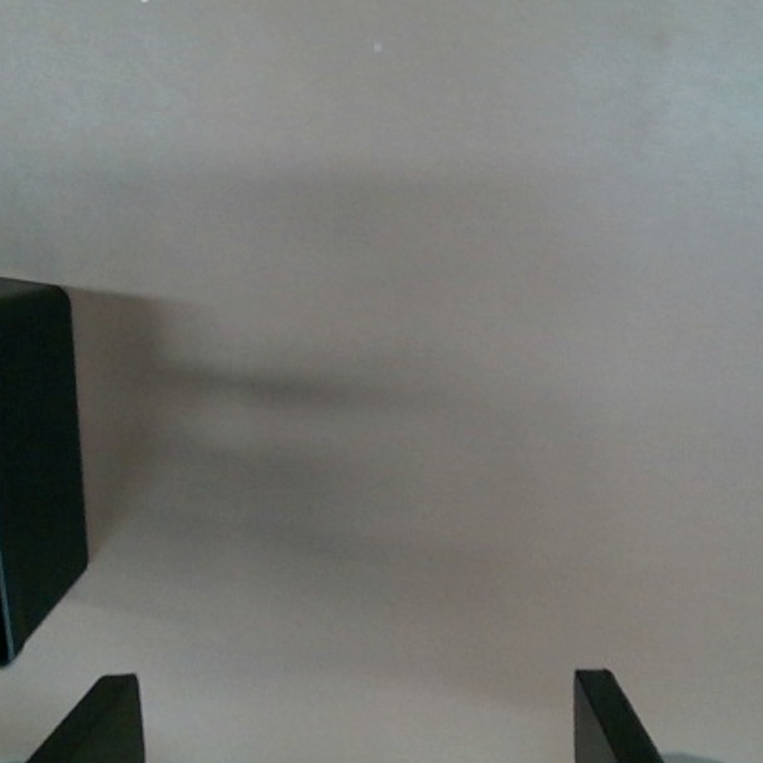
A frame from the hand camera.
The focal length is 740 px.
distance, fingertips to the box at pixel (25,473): 35.9 centimeters.
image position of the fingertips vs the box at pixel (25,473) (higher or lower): Lower.
